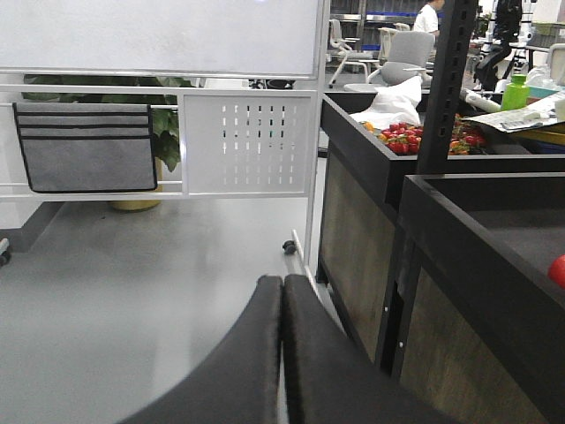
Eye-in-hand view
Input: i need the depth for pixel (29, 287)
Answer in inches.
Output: 66.5 in.
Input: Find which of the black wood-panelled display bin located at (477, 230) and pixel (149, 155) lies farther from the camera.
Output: Pixel (149, 155).
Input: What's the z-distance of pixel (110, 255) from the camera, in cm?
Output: 192.1 cm.
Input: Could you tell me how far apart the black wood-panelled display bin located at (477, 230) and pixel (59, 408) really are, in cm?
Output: 117.3 cm.
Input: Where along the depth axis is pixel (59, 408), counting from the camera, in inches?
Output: 47.2 in.
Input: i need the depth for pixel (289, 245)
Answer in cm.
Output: 195.8 cm.
